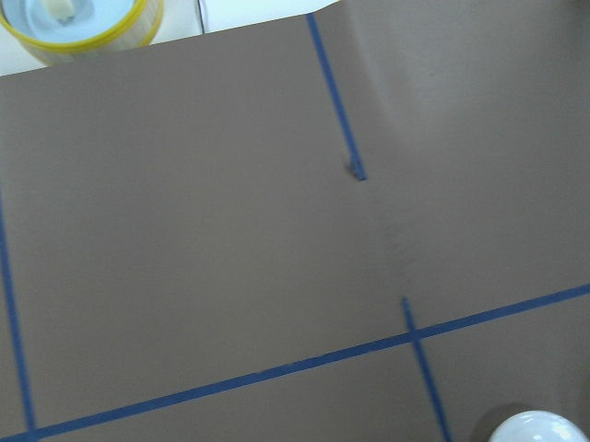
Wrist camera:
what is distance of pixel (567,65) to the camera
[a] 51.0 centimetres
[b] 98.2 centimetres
a
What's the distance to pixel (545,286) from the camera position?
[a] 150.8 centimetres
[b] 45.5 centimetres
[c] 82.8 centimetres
b
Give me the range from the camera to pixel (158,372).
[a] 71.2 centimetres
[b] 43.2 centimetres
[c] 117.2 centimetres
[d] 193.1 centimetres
b
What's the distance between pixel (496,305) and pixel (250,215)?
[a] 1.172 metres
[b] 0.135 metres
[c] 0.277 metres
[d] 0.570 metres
c
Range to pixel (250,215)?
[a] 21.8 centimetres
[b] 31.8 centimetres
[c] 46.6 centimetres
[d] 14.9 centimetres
c
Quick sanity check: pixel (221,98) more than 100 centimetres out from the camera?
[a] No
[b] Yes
a
